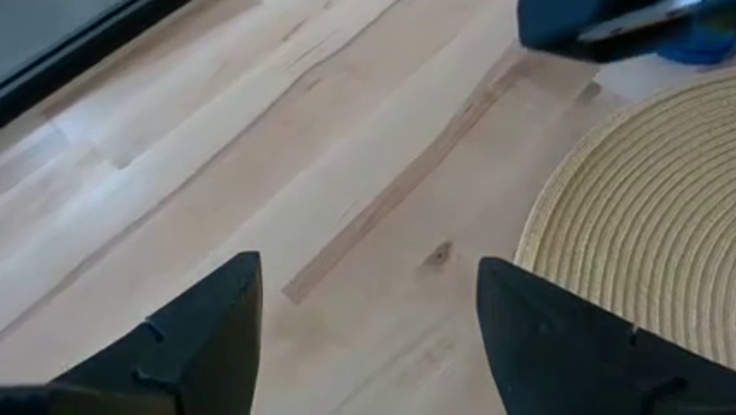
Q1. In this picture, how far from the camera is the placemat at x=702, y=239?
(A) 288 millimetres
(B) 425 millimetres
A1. A

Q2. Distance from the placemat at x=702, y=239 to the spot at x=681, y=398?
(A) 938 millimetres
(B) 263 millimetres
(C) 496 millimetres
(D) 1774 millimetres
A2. B

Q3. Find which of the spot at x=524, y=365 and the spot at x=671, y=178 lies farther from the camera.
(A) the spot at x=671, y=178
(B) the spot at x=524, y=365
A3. A

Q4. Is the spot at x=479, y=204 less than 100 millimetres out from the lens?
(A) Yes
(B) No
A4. B

